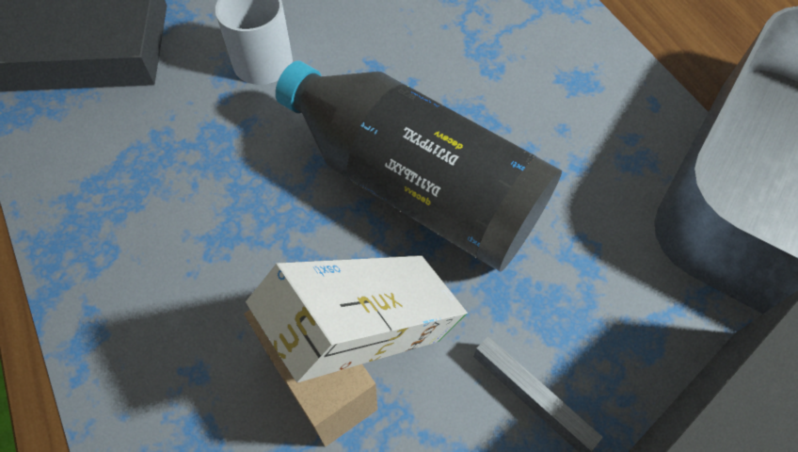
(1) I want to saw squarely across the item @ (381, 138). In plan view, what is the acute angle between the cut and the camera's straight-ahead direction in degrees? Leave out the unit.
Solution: 35
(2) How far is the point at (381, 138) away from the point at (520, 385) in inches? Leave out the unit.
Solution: 5.9
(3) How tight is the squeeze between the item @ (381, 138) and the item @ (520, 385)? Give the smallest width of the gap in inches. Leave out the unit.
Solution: 1.4
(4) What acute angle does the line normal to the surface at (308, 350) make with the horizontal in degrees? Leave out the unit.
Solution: 48
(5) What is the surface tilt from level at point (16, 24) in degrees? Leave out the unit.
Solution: 0
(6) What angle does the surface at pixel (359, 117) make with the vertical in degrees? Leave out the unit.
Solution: 63
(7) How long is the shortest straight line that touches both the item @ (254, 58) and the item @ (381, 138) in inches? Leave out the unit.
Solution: 1.2
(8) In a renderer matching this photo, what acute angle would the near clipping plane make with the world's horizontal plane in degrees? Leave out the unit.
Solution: 29
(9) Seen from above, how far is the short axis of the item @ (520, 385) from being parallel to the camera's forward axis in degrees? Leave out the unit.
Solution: 44
